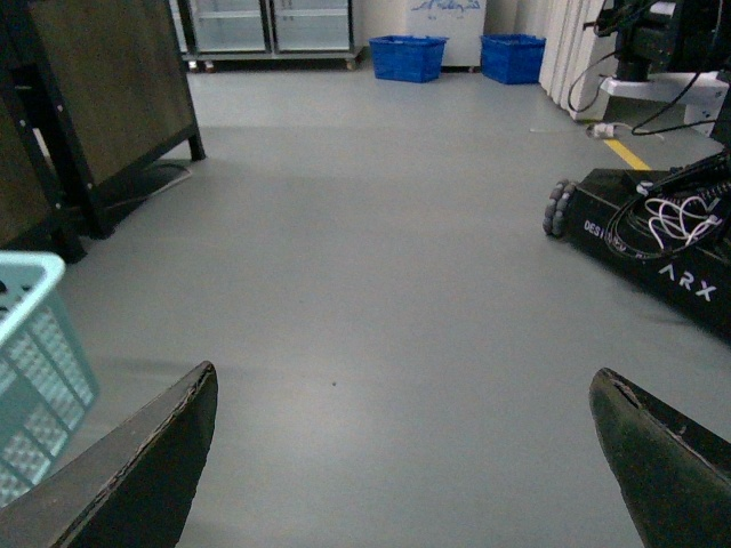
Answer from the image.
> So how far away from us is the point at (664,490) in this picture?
roughly 0.078 m
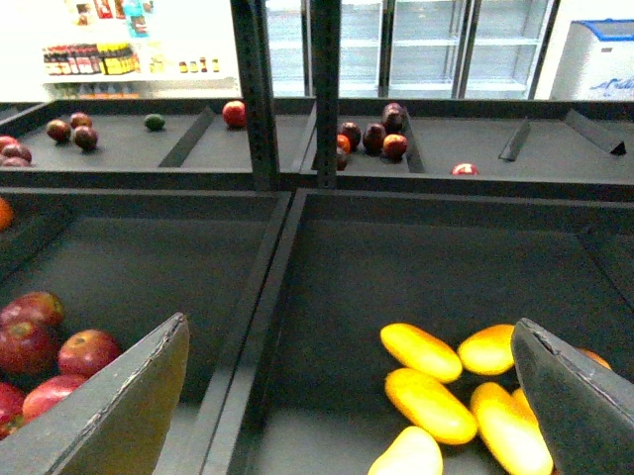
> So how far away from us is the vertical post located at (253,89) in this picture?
roughly 0.768 m
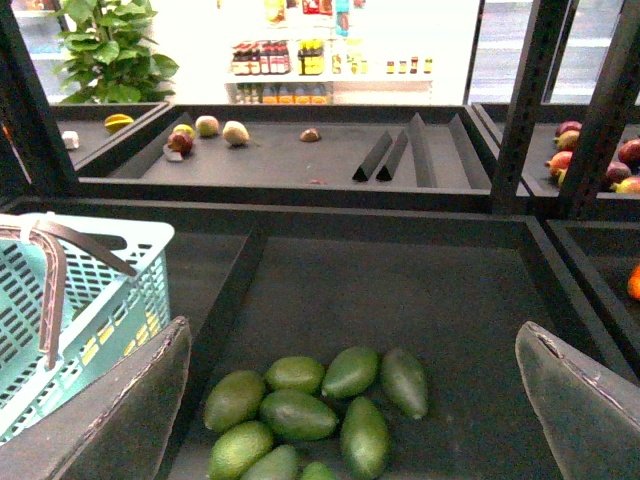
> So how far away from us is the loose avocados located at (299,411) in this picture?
roughly 0.488 m
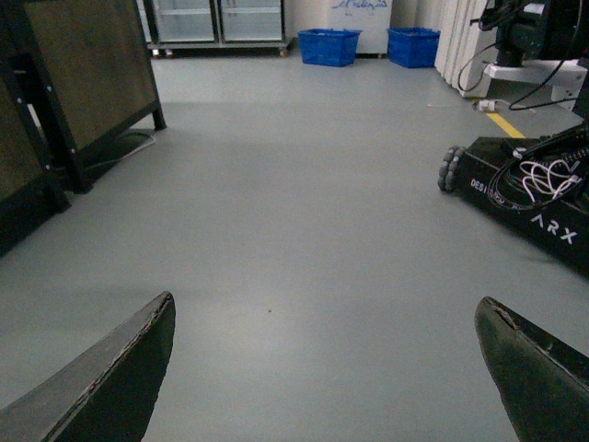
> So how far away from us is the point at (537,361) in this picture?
roughly 0.077 m
